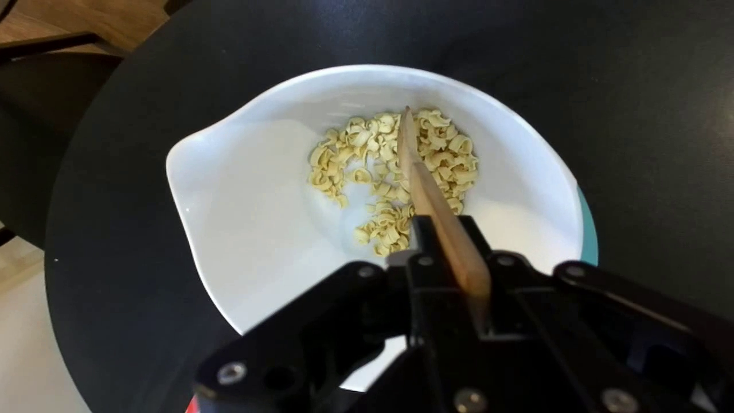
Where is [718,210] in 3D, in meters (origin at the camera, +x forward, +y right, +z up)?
(0.457, 0.378, -0.003)

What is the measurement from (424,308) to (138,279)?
1.800ft

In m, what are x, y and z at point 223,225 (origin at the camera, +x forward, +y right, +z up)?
(0.345, -0.120, -0.014)

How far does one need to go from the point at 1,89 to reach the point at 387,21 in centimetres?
77.2

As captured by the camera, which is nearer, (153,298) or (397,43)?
(397,43)

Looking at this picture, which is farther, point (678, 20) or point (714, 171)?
point (714, 171)

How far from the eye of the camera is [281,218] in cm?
40.2

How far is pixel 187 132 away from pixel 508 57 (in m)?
0.34

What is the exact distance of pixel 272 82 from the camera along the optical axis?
428 mm

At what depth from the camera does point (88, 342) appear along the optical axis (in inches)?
23.51

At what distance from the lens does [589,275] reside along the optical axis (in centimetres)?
11.7

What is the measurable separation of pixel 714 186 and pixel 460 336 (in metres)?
0.50

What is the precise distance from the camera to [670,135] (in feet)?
1.39

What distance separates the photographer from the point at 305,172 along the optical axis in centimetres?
41.9

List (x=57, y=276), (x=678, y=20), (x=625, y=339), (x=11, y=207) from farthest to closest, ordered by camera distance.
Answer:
(x=11, y=207) > (x=57, y=276) > (x=678, y=20) > (x=625, y=339)

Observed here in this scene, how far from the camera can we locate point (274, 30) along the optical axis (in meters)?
0.41

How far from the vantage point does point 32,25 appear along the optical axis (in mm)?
1164

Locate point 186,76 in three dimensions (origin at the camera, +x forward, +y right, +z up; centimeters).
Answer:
(42.9, -18.7, 13.4)

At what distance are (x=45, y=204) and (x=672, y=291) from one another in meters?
1.04

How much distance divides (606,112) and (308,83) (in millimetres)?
313

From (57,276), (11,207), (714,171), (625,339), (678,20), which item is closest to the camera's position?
(625,339)

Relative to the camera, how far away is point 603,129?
426 mm

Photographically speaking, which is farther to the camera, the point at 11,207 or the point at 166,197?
the point at 11,207
